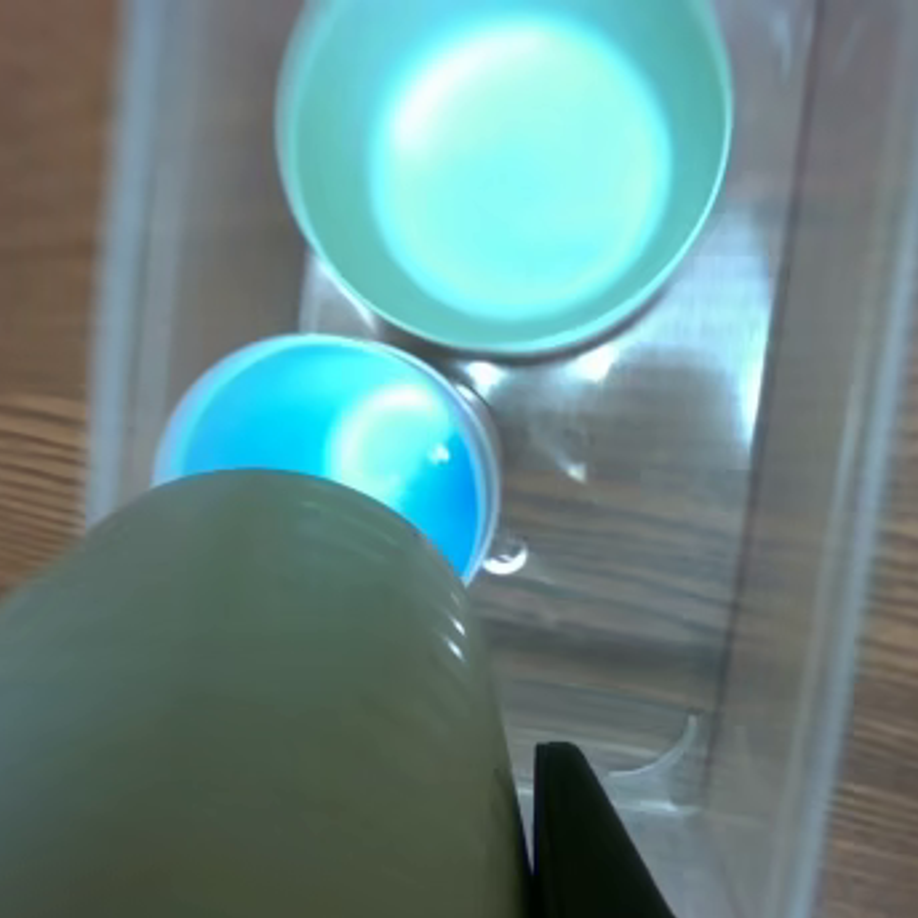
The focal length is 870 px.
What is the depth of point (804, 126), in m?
0.277
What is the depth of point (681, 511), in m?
0.290
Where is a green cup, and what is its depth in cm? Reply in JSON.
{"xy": [503, 129], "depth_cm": 27.4}
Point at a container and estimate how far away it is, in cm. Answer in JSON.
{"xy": [668, 591], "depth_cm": 29.3}
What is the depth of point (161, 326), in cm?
31.2
